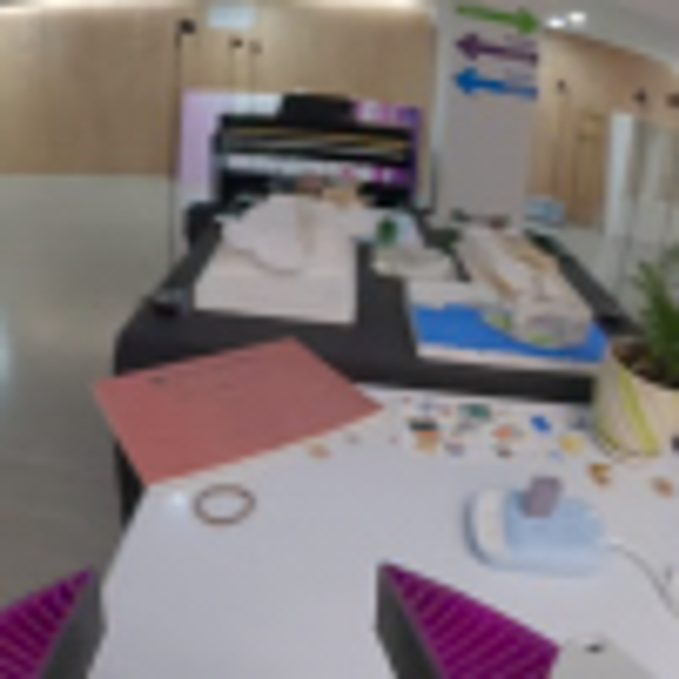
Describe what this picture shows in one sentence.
A gripper with purple ridged fingers is over a white table holding a reddish-pink sheet, a ring-shaped object, a pale blue item and scattered small colourful shapes, with a cluttered dark surface behind it in a wood-panelled indoor space.
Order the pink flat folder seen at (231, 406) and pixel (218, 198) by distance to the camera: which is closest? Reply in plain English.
The pink flat folder seen at (231, 406) and pixel (218, 198) differ in depth, and the closer of them is the pink flat folder seen at (231, 406).
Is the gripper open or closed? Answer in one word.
Open
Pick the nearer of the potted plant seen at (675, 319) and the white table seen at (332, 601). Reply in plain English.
In this photo, of the potted plant seen at (675, 319) and the white table seen at (332, 601), the one closer to the camera is the white table.
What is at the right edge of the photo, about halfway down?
It is a green plant in a pale pot.
